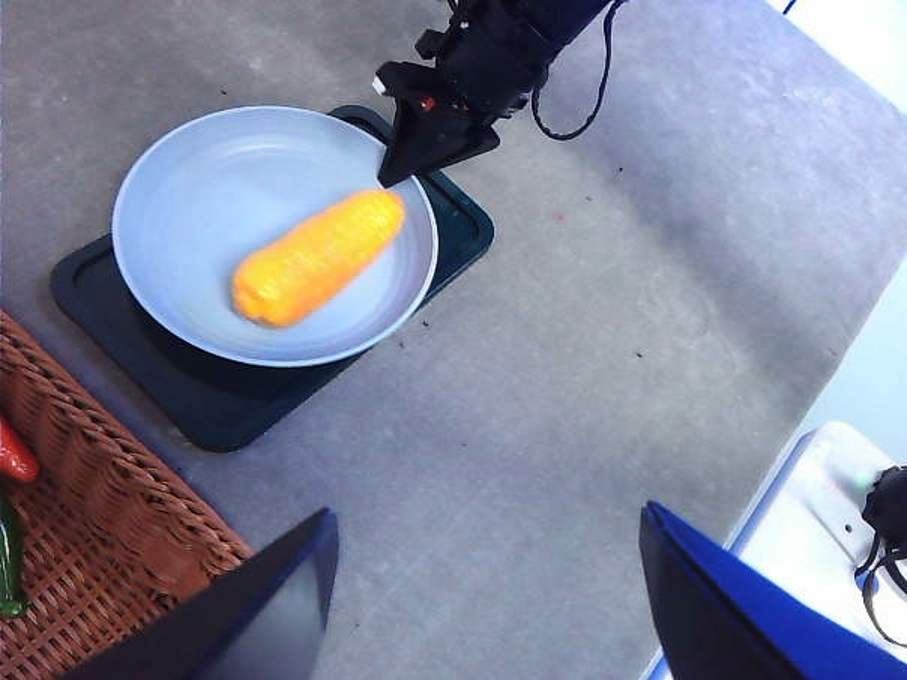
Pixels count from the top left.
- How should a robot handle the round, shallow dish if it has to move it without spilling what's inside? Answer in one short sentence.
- Grip it firmly by the rim and keep it level while moving it slowly.
- For alignment with the basket seen at x=90, y=526, how much vertical motion in the tool frame does the gripper need (cm)? Return JSON. Positive means down.
- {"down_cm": 13.8}
- For alignment with the basket seen at x=90, y=526, what lateral step should the arm take (cm)? Return JSON. Positive means right.
- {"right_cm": -21.3}
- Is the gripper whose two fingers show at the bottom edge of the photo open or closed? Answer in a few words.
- Open, with fingers wide apart.
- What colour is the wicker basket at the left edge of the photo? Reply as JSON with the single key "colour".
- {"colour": "brown"}
